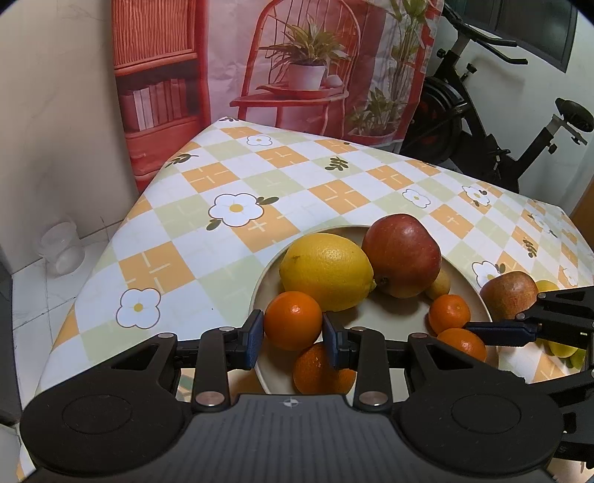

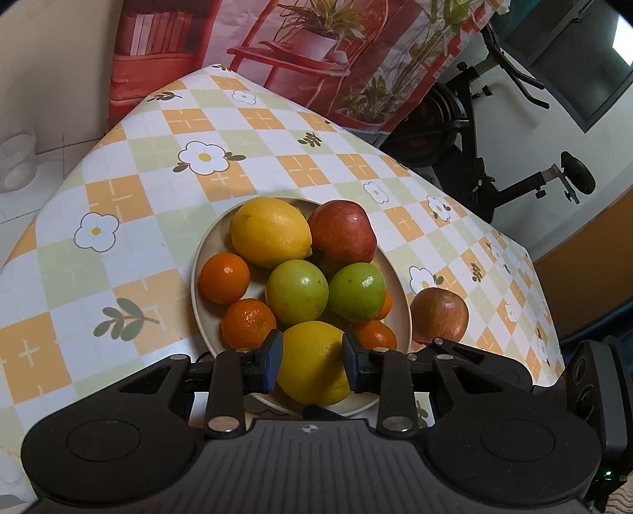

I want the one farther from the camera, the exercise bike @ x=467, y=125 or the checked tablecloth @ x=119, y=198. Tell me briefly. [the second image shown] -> The exercise bike, I'd say.
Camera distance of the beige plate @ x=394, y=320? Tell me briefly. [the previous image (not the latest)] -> 0.201 m, roughly.
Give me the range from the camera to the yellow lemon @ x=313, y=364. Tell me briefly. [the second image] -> Maybe 0.153 m.
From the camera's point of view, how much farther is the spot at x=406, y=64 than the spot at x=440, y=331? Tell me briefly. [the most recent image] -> 0.642 m.
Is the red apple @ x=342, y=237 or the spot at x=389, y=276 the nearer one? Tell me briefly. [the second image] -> The red apple @ x=342, y=237 is in front.
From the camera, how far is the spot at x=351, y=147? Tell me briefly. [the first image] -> Somewhere near 0.424 m.
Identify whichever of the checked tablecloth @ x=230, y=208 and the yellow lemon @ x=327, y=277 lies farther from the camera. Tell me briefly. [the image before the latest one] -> Probably the checked tablecloth.
